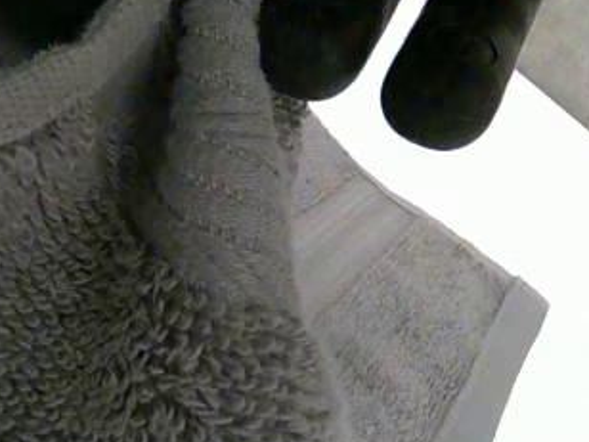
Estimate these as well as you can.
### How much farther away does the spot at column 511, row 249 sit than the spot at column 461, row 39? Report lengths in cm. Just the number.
33.6

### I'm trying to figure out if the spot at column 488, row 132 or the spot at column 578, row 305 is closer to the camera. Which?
spot at column 578, row 305

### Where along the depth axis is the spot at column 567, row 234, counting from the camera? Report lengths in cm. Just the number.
49.2

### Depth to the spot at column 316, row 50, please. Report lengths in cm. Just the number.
10.9

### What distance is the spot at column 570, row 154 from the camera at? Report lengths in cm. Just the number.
58.0

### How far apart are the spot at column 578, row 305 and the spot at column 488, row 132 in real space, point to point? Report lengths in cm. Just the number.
14.6

